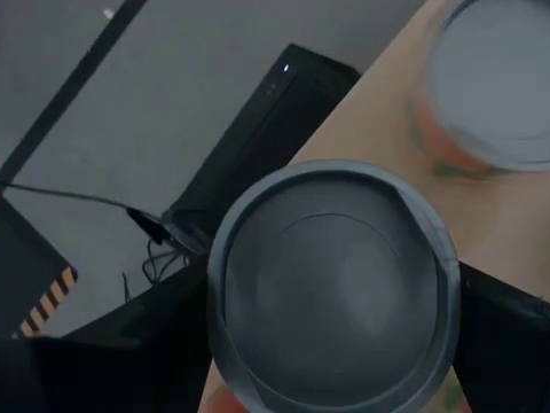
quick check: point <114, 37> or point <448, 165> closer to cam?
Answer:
point <448, 165>
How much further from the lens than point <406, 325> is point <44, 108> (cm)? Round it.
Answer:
117
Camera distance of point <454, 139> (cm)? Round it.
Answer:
11
